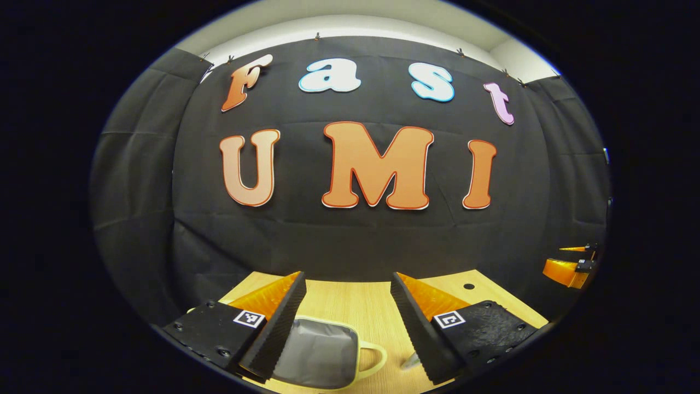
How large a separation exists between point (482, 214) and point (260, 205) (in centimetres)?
91.4

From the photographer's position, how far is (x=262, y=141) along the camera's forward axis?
55.5 cm

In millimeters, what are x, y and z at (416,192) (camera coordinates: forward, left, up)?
(574, -233, 30)

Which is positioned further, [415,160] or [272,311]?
[415,160]

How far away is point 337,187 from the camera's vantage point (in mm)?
585

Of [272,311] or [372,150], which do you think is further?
[372,150]

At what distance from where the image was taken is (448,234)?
61.4cm

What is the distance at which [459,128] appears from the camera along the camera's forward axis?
20.29 inches

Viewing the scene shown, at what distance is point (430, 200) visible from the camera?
1.910 feet

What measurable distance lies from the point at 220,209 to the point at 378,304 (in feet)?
2.58

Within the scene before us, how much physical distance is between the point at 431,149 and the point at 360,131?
255mm

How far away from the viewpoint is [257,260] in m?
0.68

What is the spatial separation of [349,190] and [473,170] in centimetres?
49.5

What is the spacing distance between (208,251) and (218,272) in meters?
0.13

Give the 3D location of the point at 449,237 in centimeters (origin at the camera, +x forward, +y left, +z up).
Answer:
(61.7, -41.2, -17.5)

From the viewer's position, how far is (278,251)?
666 millimetres

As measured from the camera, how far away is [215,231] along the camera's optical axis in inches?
24.93

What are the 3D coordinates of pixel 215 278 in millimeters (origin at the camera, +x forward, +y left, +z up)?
(604, 674, -452)

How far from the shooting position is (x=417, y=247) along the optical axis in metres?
0.63

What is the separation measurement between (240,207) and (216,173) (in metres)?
0.20
